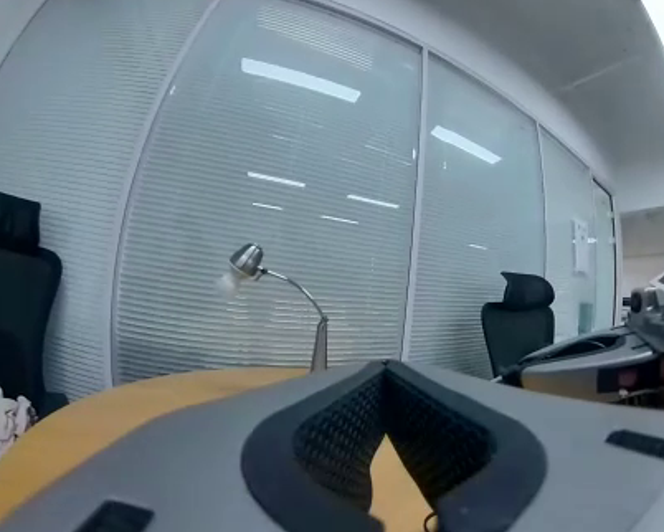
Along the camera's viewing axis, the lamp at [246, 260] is 19.2 in out.
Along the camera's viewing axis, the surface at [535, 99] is 53.5 in out.
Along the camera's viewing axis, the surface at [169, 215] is 31.0 in out.
